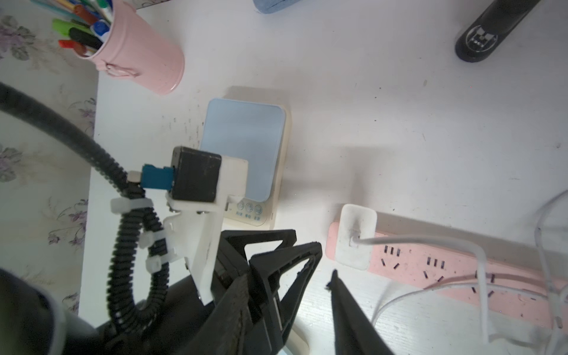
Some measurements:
(1) Tell me how far it is between point (512, 237) and point (506, 71). I need it in centimeters. Number only.
Solution: 17.2
(2) Would you say point (512, 237) sits under 10 centimetres away from the camera?
Solution: no
(3) Can you tell how much farther the camera is from point (245, 82) than from point (450, 89)? I need it in centimeters. Number only.
Solution: 8.6
(4) From the camera's point of view, is point (350, 278) more than 47 centimetres away?
Solution: no
(5) How far away from the viewer does point (325, 46) sit? I need it in centimeters. Number only.
Solution: 28.8
